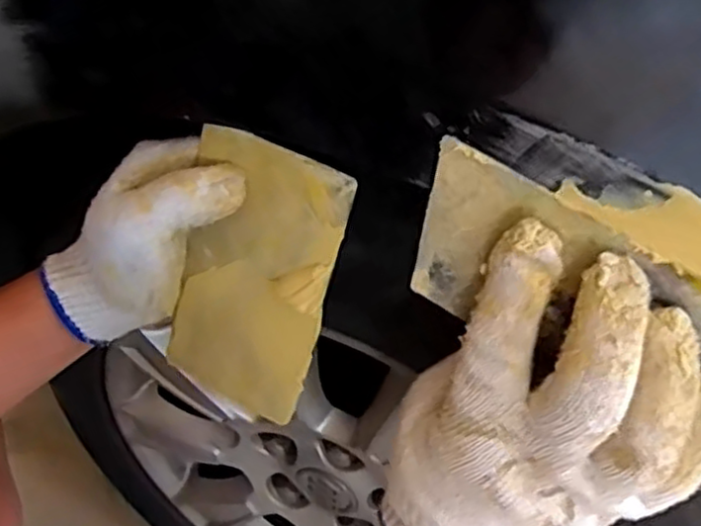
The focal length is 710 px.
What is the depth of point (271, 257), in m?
0.37
